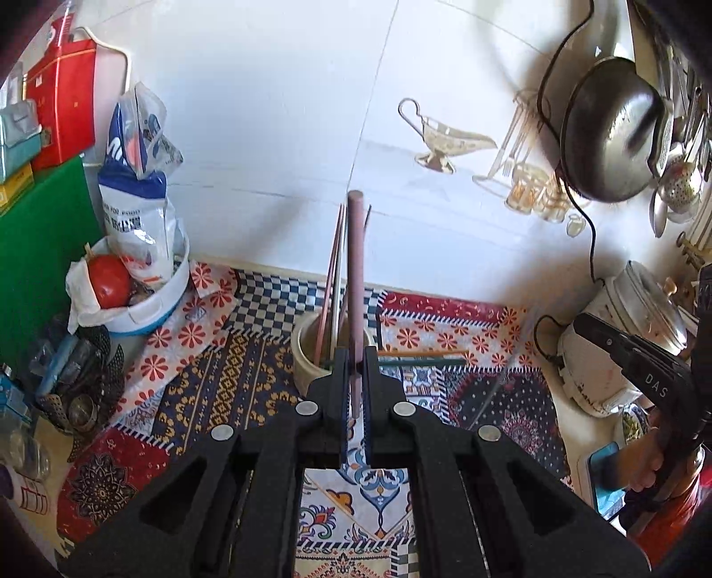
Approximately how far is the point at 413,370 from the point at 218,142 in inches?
16.52

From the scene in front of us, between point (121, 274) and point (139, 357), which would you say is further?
point (139, 357)

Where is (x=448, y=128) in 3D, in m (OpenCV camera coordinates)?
(0.109, -0.187, 0.273)

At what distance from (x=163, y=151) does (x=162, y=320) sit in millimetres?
230

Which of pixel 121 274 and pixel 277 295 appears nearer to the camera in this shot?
pixel 121 274

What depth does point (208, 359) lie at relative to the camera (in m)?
0.331

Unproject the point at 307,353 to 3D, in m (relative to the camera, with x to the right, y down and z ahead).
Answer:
(-0.058, 0.080, 0.312)

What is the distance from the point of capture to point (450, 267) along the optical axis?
1.386 ft

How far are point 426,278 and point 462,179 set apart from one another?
0.579 ft

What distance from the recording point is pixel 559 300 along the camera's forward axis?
18.67 inches

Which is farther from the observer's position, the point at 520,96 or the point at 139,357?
the point at 139,357

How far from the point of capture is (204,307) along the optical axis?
0.363 meters

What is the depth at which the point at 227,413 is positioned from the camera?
11.23 inches

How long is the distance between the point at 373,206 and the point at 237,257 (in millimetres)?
228

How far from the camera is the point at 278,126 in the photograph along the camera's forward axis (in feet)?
0.899

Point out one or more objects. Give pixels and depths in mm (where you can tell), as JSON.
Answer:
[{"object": "mauve chopstick", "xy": [356, 276]}, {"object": "white tiled wall", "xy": [276, 134], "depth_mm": 281}]

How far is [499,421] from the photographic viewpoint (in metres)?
0.353

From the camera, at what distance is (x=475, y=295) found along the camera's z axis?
0.466 metres
